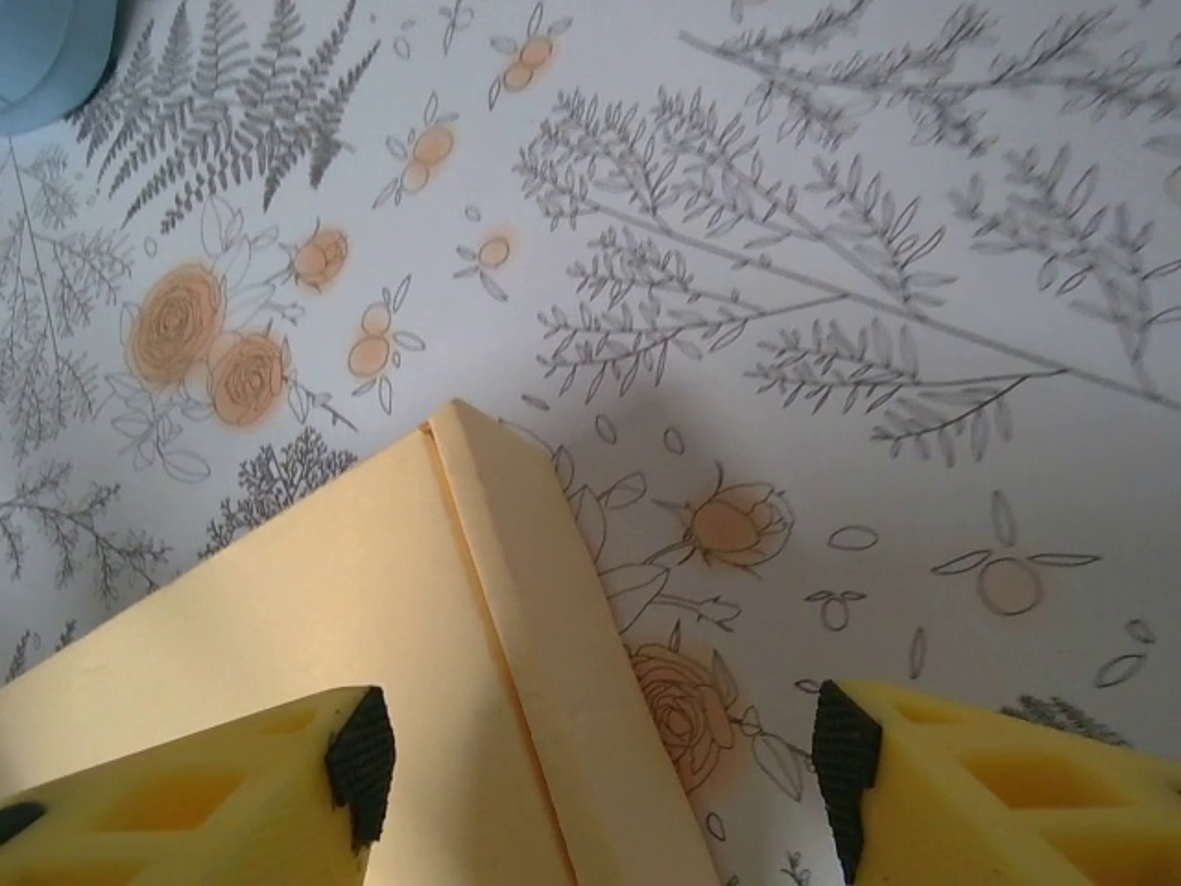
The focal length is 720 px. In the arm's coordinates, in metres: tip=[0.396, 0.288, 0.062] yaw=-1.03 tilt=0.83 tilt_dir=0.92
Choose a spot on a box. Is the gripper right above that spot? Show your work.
Box: at (432, 576)
Where the gripper would land: (696, 704)
Offset right in the picture ≈ -0.028 m
Offset up in the picture ≈ 0.021 m
Picture right, in the arm's axes = (cos(yaw), sin(yaw)) = (cos(-1.03), sin(-1.03)) = (0.515, -0.857)
Picture up, in the arm's axes = (-sin(yaw), cos(yaw)) = (0.857, 0.515)
Move = offset right · picture right + offset up · picture up = -0.028 · (0.515, -0.857) + 0.021 · (0.857, 0.515) = (0.004, 0.035) m
Goal = tip + move = (0.396, 0.288) + (0.004, 0.035) = (0.400, 0.323) m
Length of the move = √(0.004² + 0.035²) = 0.035 m
Lined up (within 0.02 m)? 0.035 ≥ 0.02, so no
